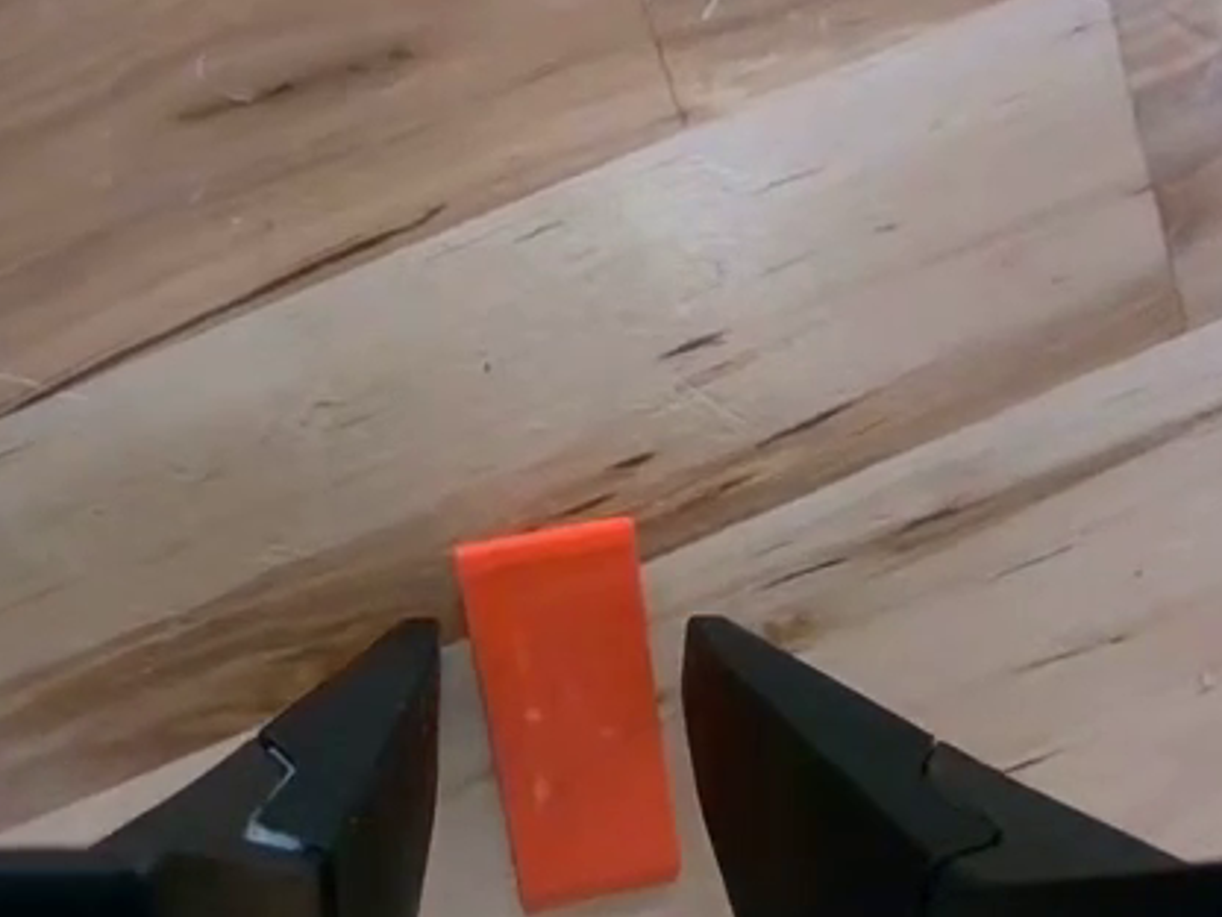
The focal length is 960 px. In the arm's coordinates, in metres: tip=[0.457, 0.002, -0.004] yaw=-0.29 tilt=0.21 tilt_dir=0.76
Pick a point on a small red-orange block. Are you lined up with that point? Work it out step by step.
Small red-orange block: pixel (568, 712)
Where the gripper would land: (576, 659)
Gap right in the picture ≈ -0.001 m
Gap up in the picture ≈ -0.007 m
Picture right, in the arm's axes = (cos(yaw), sin(yaw)) = (cos(-0.29), sin(-0.29)) = (0.958, -0.286)
Picture up, in the arm's axes = (-sin(yaw), cos(yaw)) = (0.286, 0.958)
Move = gap right × picture right + gap up × picture up = -0.001 × (0.958, -0.286) + (-0.007) × (0.286, 0.958) = (-0.003, -0.006) m
New position = tip + move = (0.457, 0.002) + (-0.003, -0.006) = (0.454, -0.004) m
Length of the move = √((-0.003)² + (-0.006)²) = 0.007 m
Lined up (within 0.02 m)? 0.007 < 0.02, so yes
